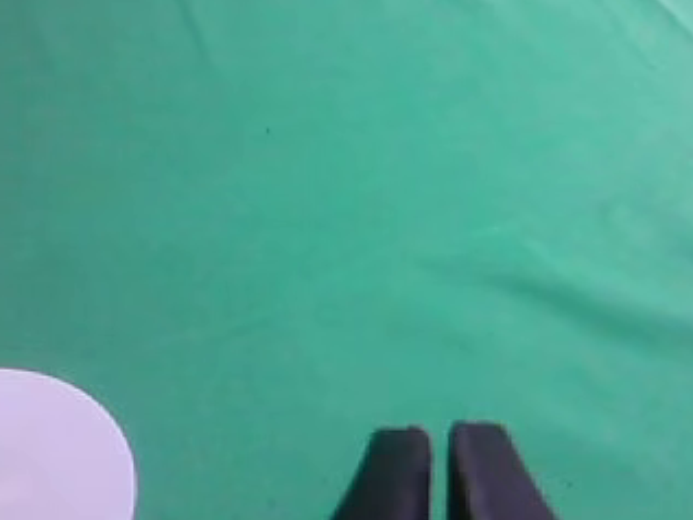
Of pixel [106, 158] and pixel [346, 392], the more remote from the camera is pixel [106, 158].
The z-distance from the camera to pixel [57, 14] is 60 centimetres.
From the look of it, pixel [632, 387] is 38 centimetres from the camera.
Along the camera's viewing axis, pixel [66, 232] is 47 centimetres out.
